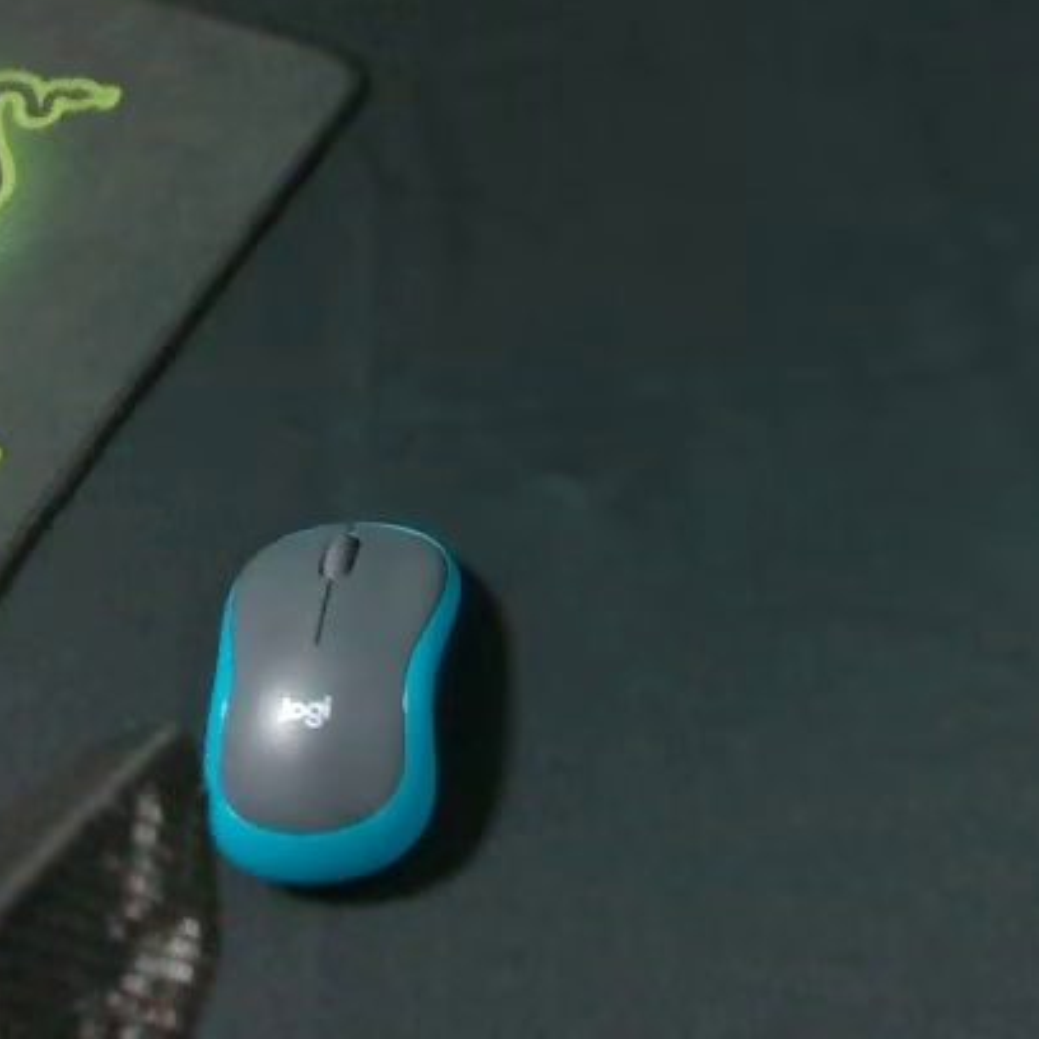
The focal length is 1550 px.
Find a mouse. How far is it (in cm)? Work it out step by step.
Position in the image: (342, 612)
Edge pixels: (307, 884), (350, 522)
Size in the image = √((350 - 307)² + (884 - 522)²) = 365 px
Physical size ≈ 9.3 cm
Depth = focal length × physical size / size in the image = 1550 × 9.3 / 365 = 39.5 cm
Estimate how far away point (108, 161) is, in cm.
50.7
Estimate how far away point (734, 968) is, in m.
0.370
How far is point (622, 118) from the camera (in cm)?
52.9
